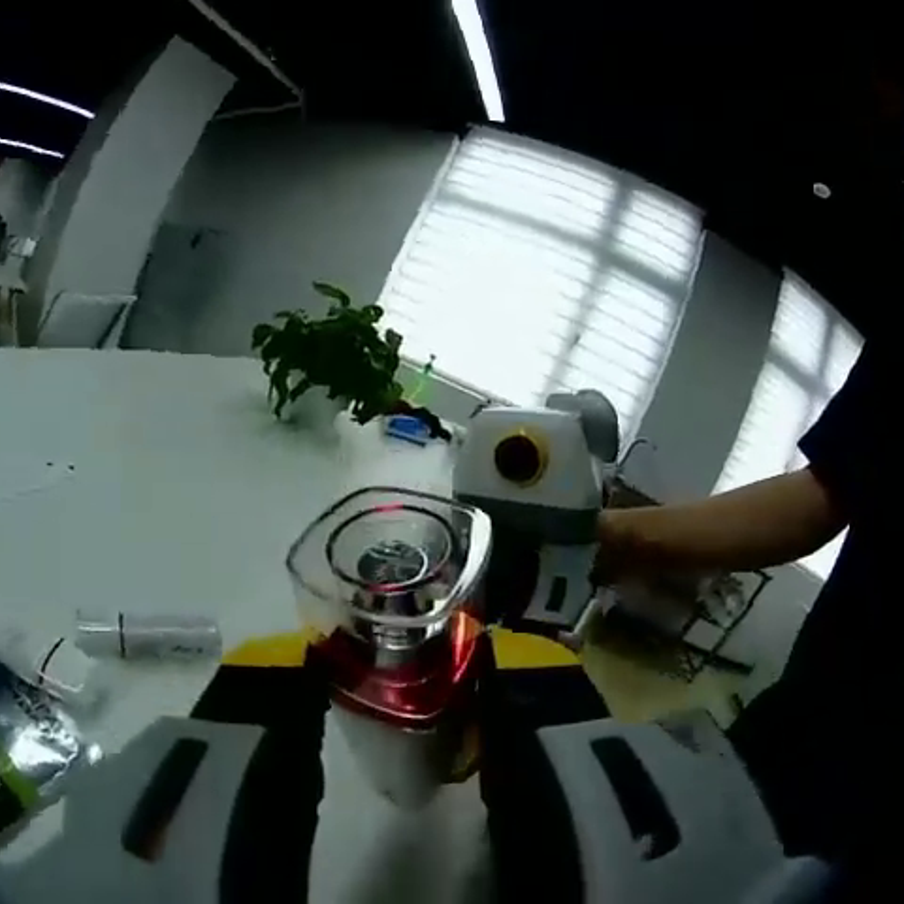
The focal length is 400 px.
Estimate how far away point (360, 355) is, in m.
0.862
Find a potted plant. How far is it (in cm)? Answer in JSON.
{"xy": [339, 358], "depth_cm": 84.3}
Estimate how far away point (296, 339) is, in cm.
86.1
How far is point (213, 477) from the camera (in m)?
0.546
